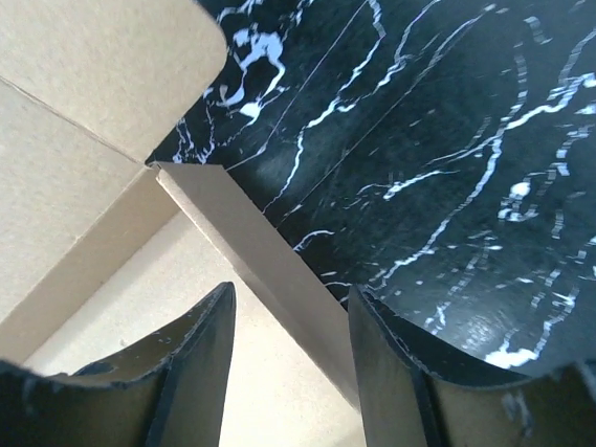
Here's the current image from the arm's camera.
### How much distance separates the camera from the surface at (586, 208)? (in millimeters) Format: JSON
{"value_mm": 183}

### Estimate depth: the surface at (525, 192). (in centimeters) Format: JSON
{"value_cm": 19}

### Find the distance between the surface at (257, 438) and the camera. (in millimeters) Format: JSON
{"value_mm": 226}

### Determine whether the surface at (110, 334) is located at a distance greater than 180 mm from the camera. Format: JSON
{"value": true}

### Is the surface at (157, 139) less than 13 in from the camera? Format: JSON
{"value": true}

